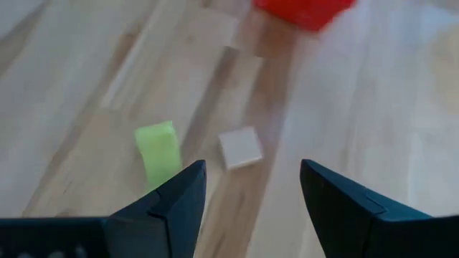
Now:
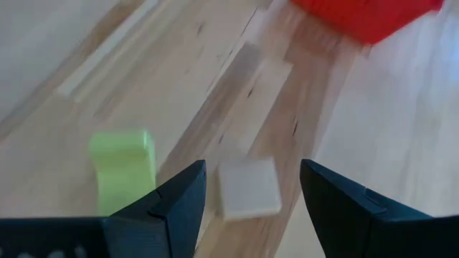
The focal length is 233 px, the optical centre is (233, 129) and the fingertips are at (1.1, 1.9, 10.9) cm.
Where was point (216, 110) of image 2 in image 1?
[211, 100]
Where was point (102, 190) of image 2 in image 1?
[146, 165]
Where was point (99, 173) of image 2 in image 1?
[144, 153]
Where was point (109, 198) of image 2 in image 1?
[152, 169]
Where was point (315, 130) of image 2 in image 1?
[283, 104]
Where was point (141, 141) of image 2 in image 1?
[168, 130]
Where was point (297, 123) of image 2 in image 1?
[270, 101]
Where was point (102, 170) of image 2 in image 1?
[145, 151]
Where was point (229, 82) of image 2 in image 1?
[217, 80]
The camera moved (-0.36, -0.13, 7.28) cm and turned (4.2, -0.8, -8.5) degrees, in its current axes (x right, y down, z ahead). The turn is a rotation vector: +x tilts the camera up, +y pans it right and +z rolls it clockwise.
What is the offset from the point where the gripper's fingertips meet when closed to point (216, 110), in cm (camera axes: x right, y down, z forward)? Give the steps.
Match in image 1: (211, 100)
Lens distortion: small
With the camera's turn undone = (211, 100) rotated by (-4.2, 0.8, 8.5) degrees = (218, 115)
Parallax in y = 115 - 110 = 5 px, too small to triangulate
Depth by eye ≈ 16.7 cm
Right of the camera = (x - centre x) * depth / focal length = (216 - 233) * 16.7 / 233 = -1.2 cm
Down from the camera = (y - centre y) * depth / focal length = (110 - 129) * 16.7 / 233 = -1.4 cm
Offset = (right, down, depth) - fingertips = (-1.2, -1.4, 16.7) - (1.1, 1.9, 10.9) = (-2.3, -3.3, 5.8) cm
Between the fingers? no
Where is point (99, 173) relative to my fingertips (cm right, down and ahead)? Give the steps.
Match in image 1: (144, 153)
Lens distortion: small
With the camera's turn undone = (144, 153) rotated by (-4.2, 0.8, 8.5) degrees = (143, 157)
Parallax in x = 143 - 99 = 44 px
Pixels from centre = 143 - 233 = -90 px
Depth = (focal length * move right - pixels from centre * move ahead) / parallax = (233 * (-0.36) - (-90) * 7.28) / 44 = (-83.88 - (-655.2)) / 44 = 571.32 / 44 = 13.0 cm
Right of the camera = (x - centre x) * depth / focal length = (99 - 233) * 13.0 / 233 = -7.5 cm
Down from the camera = (y - centre y) * depth / focal length = (173 - 129) * 13.0 / 233 = 2.5 cm
Offset = (right, down, depth) - fingertips = (-7.5, 2.5, 13.0) - (1.1, 1.9, 10.9) = (-8.6, 0.6, 2.1) cm
Between the fingers? no
